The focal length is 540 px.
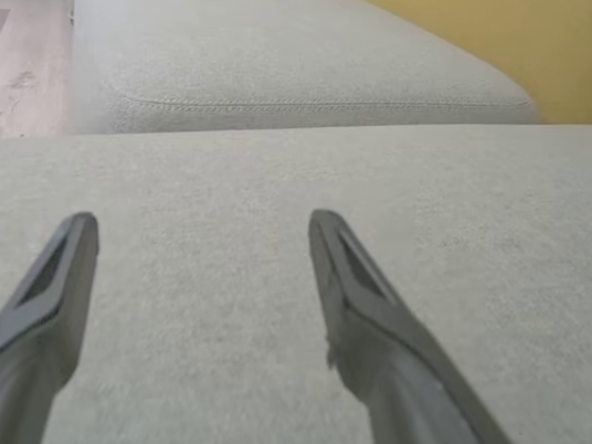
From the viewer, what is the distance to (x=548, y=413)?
0.672 ft

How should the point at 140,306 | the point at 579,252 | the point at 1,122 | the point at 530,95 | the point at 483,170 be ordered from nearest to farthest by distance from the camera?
1. the point at 140,306
2. the point at 579,252
3. the point at 483,170
4. the point at 530,95
5. the point at 1,122

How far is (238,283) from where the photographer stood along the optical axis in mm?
228

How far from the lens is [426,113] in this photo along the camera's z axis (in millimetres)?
631

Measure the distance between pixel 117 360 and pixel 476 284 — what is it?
0.524ft

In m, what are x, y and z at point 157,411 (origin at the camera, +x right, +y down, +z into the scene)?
(-0.044, 0.060, 0.171)

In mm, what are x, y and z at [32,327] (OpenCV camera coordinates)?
(-36, 15, 70)

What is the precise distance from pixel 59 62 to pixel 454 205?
1516 mm

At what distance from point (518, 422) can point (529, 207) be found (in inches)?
6.48

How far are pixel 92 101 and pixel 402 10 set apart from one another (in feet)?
2.251

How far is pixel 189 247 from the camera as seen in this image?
242mm

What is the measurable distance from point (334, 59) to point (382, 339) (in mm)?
599

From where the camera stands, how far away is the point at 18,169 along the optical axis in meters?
0.283

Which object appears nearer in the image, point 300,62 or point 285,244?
point 285,244

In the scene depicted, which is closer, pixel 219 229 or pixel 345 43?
pixel 219 229

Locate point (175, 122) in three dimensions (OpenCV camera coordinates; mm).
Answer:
(-120, -100, 524)

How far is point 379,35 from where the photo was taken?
0.752 m

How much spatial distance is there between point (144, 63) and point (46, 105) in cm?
82.3

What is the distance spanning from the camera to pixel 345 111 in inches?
23.36

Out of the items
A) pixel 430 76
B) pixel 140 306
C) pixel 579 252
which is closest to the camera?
pixel 140 306

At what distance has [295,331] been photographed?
211mm

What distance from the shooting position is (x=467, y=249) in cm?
27.9

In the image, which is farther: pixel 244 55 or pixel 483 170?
pixel 244 55
